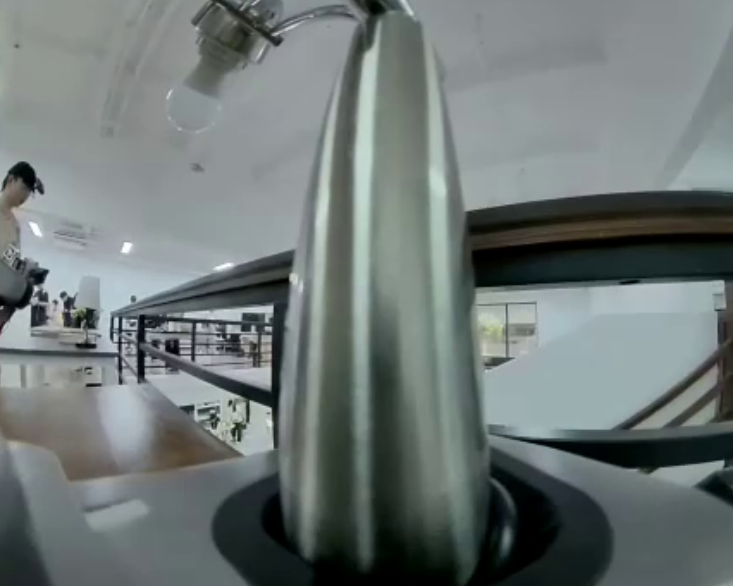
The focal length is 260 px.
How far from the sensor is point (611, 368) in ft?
3.555

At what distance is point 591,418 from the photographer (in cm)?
109.7

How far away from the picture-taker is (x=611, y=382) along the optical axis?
1071 mm

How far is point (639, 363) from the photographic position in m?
0.988

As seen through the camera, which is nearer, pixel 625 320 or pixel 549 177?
pixel 625 320

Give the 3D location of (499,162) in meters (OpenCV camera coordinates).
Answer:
(1.981, -2.071, 3.462)

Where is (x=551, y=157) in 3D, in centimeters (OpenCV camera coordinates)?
(263.1, -208.5, 301.3)

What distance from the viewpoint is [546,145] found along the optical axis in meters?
2.849

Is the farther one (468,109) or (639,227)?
(468,109)

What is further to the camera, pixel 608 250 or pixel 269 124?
pixel 269 124

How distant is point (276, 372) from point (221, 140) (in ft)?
14.586

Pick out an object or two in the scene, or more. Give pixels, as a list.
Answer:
- bulb (195,102)

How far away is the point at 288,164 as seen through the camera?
4.113m

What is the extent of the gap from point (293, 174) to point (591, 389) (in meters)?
4.936

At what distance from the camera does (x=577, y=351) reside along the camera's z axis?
1.230 metres

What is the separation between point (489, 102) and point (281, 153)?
3.076 meters

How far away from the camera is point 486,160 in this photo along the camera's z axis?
3.508 metres

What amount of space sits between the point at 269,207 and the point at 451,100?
4075mm
